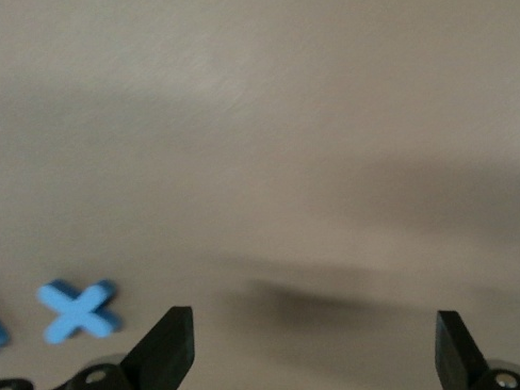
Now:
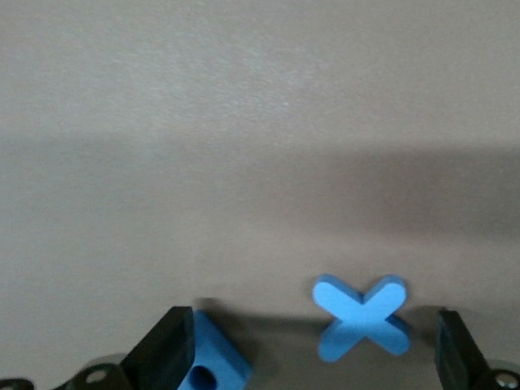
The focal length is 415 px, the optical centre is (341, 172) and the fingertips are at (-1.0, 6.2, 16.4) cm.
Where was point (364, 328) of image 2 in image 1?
[76, 318]
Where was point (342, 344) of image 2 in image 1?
[61, 330]
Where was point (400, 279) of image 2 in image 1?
[110, 282]
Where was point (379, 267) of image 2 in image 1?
[97, 273]
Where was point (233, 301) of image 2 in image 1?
out of view
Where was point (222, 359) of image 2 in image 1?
out of view
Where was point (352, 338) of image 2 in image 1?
[68, 325]
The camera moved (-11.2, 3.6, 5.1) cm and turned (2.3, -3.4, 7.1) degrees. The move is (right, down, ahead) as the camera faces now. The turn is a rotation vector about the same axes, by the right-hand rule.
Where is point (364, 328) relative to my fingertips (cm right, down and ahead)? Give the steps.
Same point in image 1: (76, 318)
Lens distortion: small
With the camera's turn undone = (76, 318) rotated by (-2.3, 3.4, -7.1) degrees = (126, 361)
Disparity in x = 126 - 364 = -238 px
Pixels from centre = 126 - 341 = -215 px
Depth = (focal length * move right - pixels from centre * move ahead) / disparity = (415 * (-11.2) - (-215) * 5.1) / (-238) = (-4648 - (-1096.5)) / (-238) = -3551.5 / (-238) = 14.9 cm
Right of the camera = (x - centre x) * depth / focal length = (364 - 341) * 14.9 / 415 = 0.8 cm
Down from the camera = (y - centre y) * depth / focal length = (328 - 172) * 14.9 / 415 = 5.6 cm
Offset = (right, down, depth) - fingertips = (0.8, 5.6, 14.9) - (-1.0, 6.2, 16.4) = (1.8, -0.6, -1.5) cm
Between the fingers? yes
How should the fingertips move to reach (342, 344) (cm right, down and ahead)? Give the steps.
Same point in image 1: (61, 330)
Lens distortion: small
With the camera's turn undone = (61, 330) rotated by (-2.3, 3.4, -7.1) degrees = (113, 375)
Disparity in x = 113 - 342 = -229 px
Pixels from centre = 113 - 341 = -228 px
Depth = (focal length * move right - pixels from centre * move ahead) / disparity = (415 * (-11.2) - (-228) * 5.1) / (-229) = (-4648 - (-1162.8)) / (-229) = -3485.2 / (-229) = 15.2 cm
Right of the camera = (x - centre x) * depth / focal length = (342 - 341) * 15.2 / 415 = 0.0 cm
Down from the camera = (y - centre y) * depth / focal length = (344 - 172) * 15.2 / 415 = 6.3 cm
Offset = (right, down, depth) - fingertips = (0.0, 6.3, 15.2) - (-1.0, 6.2, 16.4) = (1.0, 0.1, -1.2) cm
Between the fingers? yes
